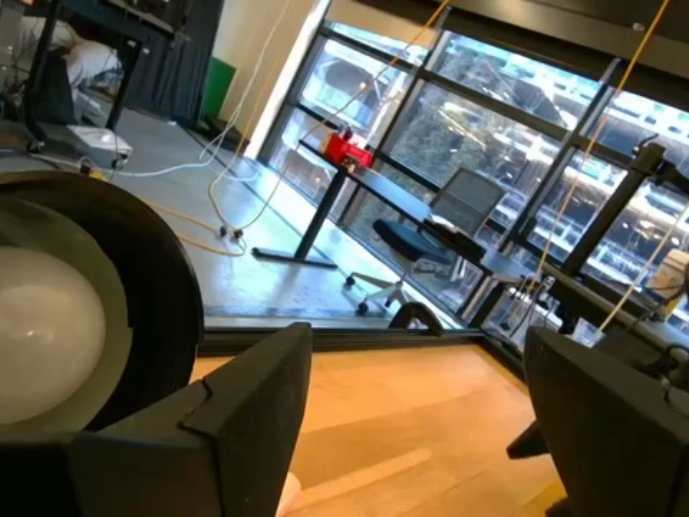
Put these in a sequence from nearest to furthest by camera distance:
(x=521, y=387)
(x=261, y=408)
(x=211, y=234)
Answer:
(x=261, y=408), (x=521, y=387), (x=211, y=234)

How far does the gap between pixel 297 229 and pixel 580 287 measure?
9.747 ft

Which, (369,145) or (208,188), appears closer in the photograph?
(208,188)

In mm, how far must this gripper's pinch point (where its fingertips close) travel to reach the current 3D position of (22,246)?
146

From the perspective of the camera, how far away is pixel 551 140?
338.0 centimetres

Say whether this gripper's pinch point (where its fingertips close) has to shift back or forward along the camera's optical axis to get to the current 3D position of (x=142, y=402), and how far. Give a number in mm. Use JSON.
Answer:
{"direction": "forward", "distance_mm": 89}

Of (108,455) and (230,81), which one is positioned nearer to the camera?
(108,455)

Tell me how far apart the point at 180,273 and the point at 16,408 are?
67 mm

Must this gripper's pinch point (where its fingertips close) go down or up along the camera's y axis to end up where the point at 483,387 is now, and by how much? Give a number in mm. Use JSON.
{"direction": "down", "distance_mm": 164}

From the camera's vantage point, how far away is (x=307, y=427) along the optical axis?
0.39 metres

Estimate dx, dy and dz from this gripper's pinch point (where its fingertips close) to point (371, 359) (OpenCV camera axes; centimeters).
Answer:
(1.6, 10.3, 45.4)

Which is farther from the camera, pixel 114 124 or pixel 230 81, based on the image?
pixel 230 81

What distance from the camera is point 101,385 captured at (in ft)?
0.62

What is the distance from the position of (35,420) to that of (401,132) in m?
4.25

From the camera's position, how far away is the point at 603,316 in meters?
1.06

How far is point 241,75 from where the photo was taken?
4.98m

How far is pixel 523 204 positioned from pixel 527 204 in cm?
5.7

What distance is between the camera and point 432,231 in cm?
222.2

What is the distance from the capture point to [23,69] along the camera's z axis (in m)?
2.73

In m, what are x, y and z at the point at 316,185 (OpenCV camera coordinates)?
(-0.268, -0.715, 4.632)

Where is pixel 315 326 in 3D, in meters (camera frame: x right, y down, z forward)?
(-0.034, 0.081, 0.555)

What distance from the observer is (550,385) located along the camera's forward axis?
3.52 inches

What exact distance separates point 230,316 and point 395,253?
124.0cm

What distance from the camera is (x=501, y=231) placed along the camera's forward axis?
355.8 cm

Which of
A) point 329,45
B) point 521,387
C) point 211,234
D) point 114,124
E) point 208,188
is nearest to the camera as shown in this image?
point 521,387

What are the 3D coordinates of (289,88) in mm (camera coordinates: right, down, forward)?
(-575, -1798, 4968)

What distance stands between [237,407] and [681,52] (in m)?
3.75
